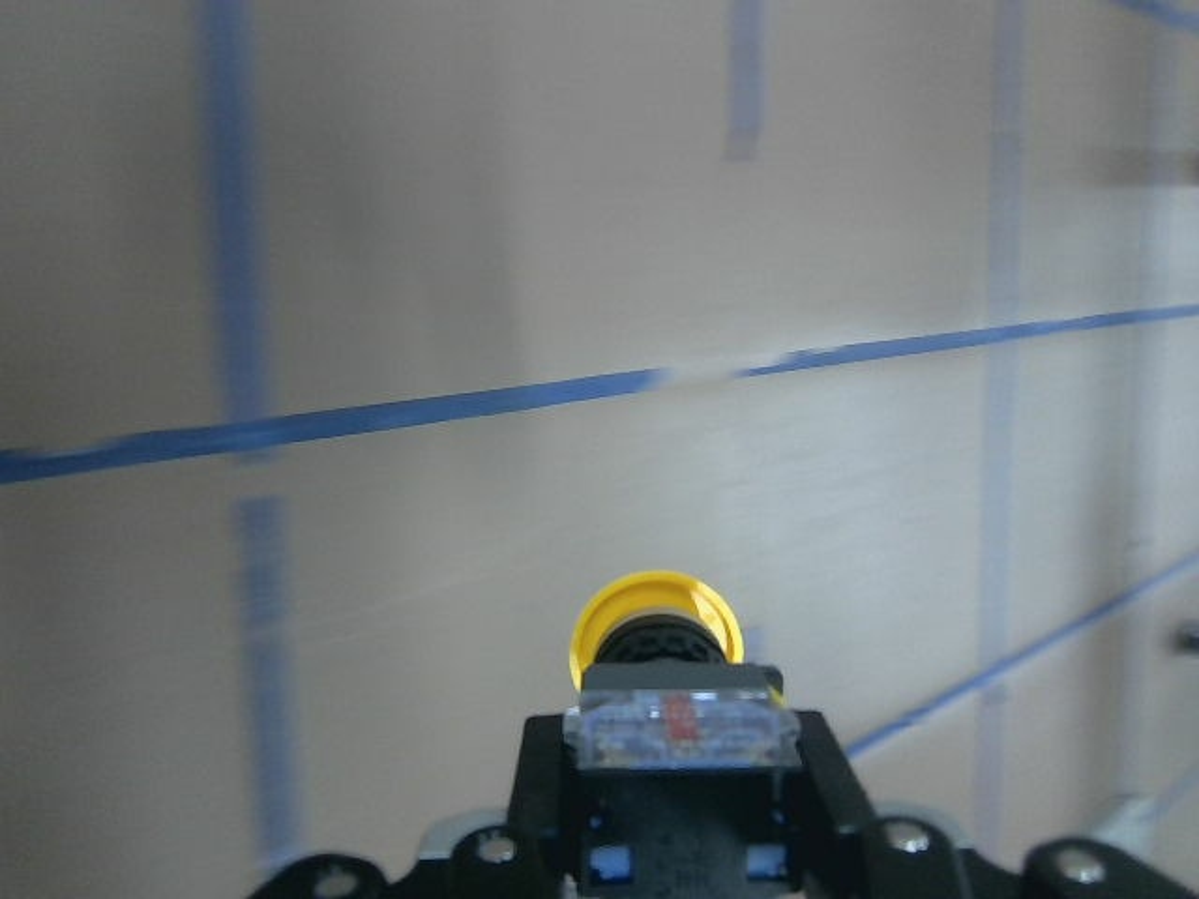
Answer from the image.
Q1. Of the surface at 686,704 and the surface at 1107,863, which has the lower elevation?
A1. the surface at 686,704

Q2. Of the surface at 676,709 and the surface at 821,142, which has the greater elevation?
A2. the surface at 676,709

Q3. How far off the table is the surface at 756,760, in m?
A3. 0.203 m

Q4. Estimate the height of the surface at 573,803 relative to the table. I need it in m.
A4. 0.190 m

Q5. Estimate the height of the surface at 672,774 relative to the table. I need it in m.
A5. 0.198 m

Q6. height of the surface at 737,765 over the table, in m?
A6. 0.202 m

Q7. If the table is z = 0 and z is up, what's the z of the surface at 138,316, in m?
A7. 0.000 m

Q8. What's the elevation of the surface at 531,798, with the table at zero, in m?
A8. 0.191 m

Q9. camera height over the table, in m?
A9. 0.295 m

